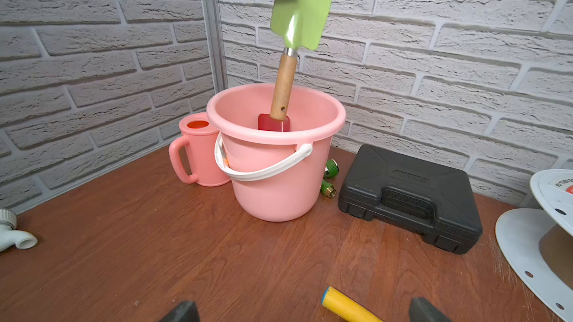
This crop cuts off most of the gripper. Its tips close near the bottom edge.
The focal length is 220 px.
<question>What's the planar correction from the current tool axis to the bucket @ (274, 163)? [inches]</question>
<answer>The alignment correction needed for the bucket @ (274, 163) in the gripper's frame is 2 in to the left and 1 in down.</answer>
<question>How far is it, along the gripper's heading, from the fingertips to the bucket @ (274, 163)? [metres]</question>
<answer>About 0.24 m, forward only.</answer>
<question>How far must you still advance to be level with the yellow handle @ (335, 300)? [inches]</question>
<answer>5 in forward.</answer>
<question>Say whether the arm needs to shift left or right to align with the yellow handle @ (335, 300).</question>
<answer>It's right for the yellow handle @ (335, 300).</answer>
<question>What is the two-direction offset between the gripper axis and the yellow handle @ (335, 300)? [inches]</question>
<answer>The gripper should go 1 in to the right and 7 in down.</answer>
